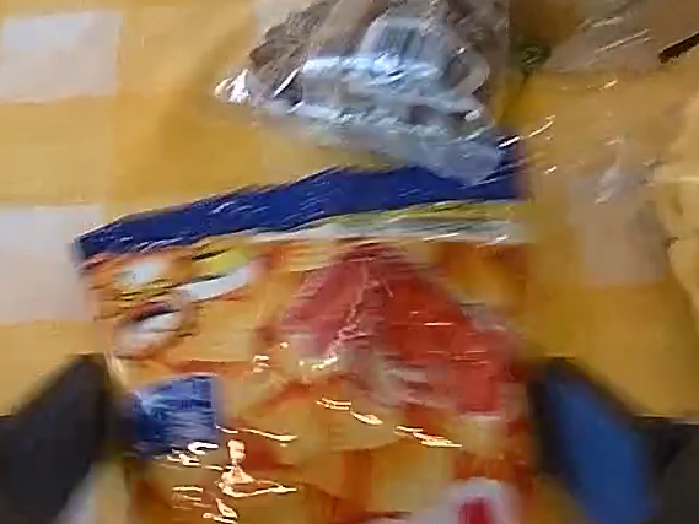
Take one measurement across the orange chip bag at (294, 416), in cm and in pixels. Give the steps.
True size ≈ 6.1 cm
Edges: (130, 444), (522, 379)
Size in pixels = √((522 − 130)² + (444 − 379)²) = 397 px
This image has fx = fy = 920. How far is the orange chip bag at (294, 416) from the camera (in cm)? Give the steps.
Distance = focal length × true size ÷ size in pixels = 920 × 6.1 ÷ 397 = 14.1 cm
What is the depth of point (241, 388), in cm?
13.2
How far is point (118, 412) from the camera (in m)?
0.13
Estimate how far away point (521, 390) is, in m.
0.14
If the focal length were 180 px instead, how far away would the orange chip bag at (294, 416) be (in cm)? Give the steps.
Distance = focal length × true size ÷ size in pixels = 180 × 6.1 ÷ 397 = 2.8 cm
